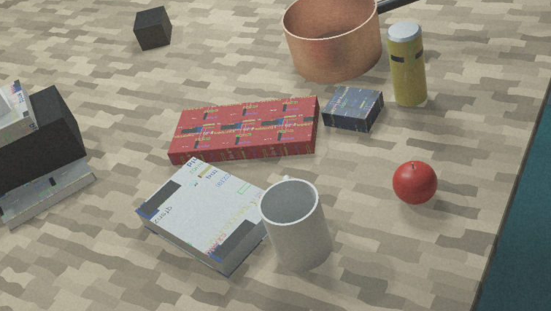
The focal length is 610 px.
I want to know how far the box at pixel <246, 130> is from the camera. A rough figure will do.
100 centimetres from the camera.
What distance is there between the box at pixel <246, 130> and the can at pixel <407, 63>? A rough figure will do.
Straight line: 28 centimetres.
In three-dimensional space, how far apart are the spot at <505, 173> and the spot at <31, 179>? A rough figure will do.
The distance is about 77 centimetres.
I'd like the distance from the camera to the can at pixel <407, 63>. A rough figure will do.
Maybe 92 centimetres.
Relative to the camera, is the spot at <31, 179> farther off than the spot at <147, 41>? Write 1 for yes and 0 for no.
0
Farther one, the spot at <457, 1> or the spot at <505, 173>?
The spot at <457, 1>.
